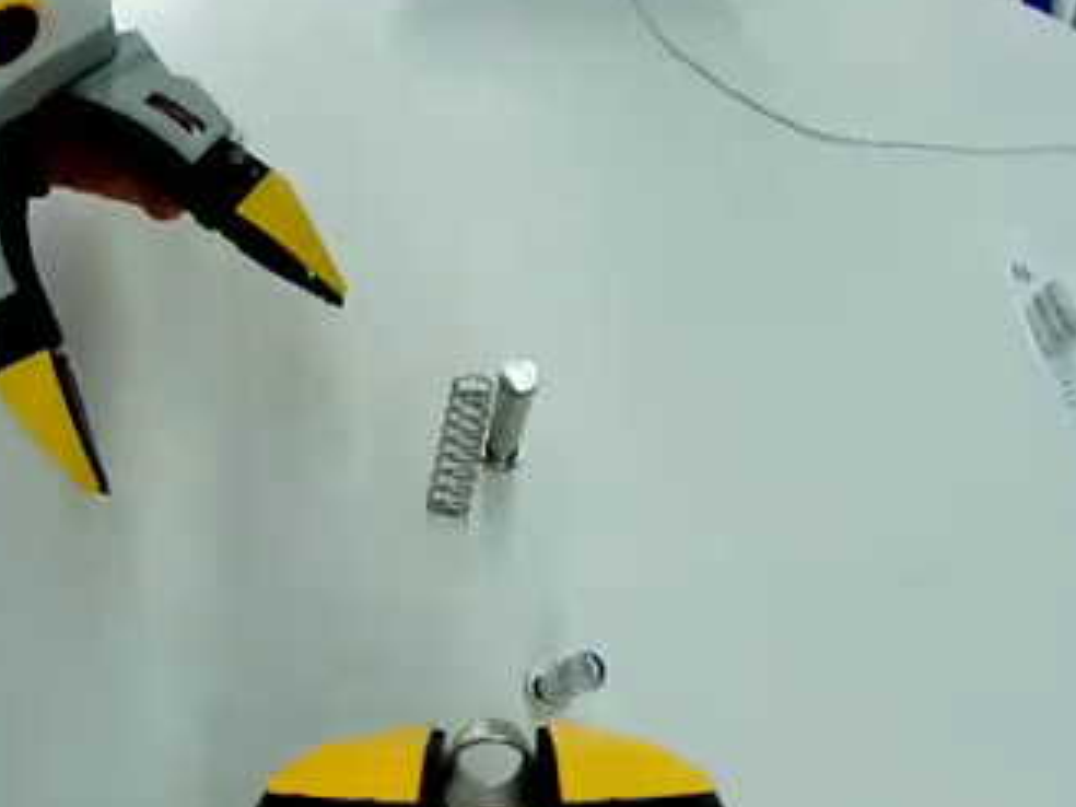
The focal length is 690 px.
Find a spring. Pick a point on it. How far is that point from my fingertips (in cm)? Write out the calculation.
Where the fingertips would meet: at (512, 716), depth ≈ 12.5 cm
Spring: at (460, 444), depth ≈ 25.2 cm
Forward = object depth - fingertip depth = 25.2 - 12.5 = 12.7 cm
Right of the fingertips ≈ -1.5 cm
Down from the fingertips ≈ -4.6 cm
Distance = √(forward² + right² + down²) = √(12.7² + (-1.5)² + (-4.6)²) = 13.6 cm
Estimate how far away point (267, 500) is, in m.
0.24
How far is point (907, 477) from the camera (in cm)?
26.1
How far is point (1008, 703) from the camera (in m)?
0.21
